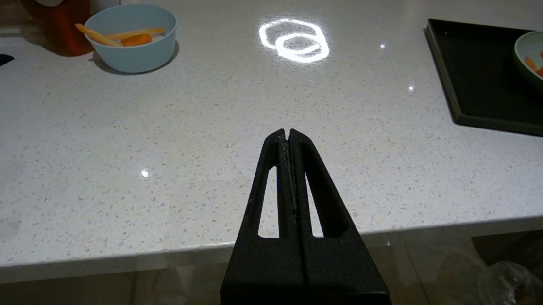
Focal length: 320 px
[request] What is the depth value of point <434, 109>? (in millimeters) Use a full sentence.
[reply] The estimated depth of point <434, 109> from the camera is 382 millimetres.
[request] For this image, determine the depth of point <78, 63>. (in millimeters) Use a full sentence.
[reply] Relative to the camera, point <78, 63> sits at a depth of 404 millimetres.
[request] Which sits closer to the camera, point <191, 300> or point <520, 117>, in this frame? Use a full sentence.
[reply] When point <191, 300> and point <520, 117> are compared by distance to the camera, the closer is point <520, 117>.
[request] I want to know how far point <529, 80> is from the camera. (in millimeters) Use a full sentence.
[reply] Point <529, 80> appears at a camera distance of 410 millimetres.
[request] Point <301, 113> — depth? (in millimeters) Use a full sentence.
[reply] The distance from the camera to point <301, 113> is 364 millimetres.
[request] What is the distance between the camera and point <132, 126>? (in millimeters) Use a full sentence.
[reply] Point <132, 126> lies at roughly 334 millimetres from the camera.
